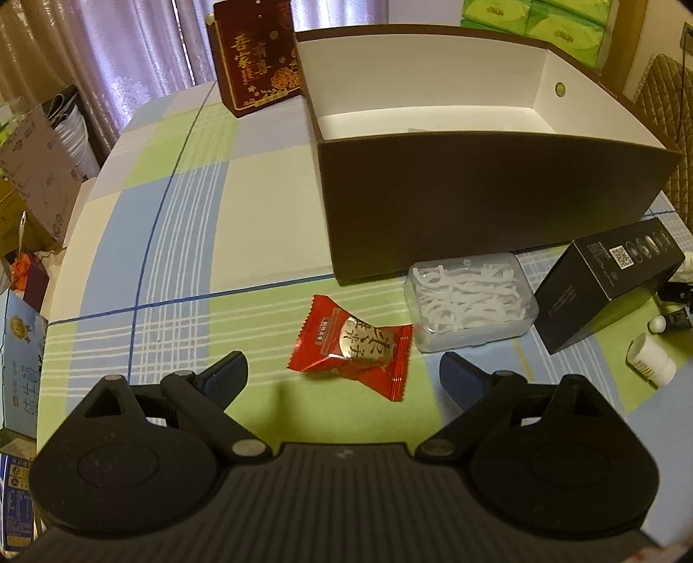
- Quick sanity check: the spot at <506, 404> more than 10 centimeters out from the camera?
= no
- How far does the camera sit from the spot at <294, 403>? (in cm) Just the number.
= 19.0
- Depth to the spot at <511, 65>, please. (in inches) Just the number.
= 12.4
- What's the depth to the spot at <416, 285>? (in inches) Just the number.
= 8.1
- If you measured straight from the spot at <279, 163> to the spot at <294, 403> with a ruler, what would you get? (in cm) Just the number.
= 23.7
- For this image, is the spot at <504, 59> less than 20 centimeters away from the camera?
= no
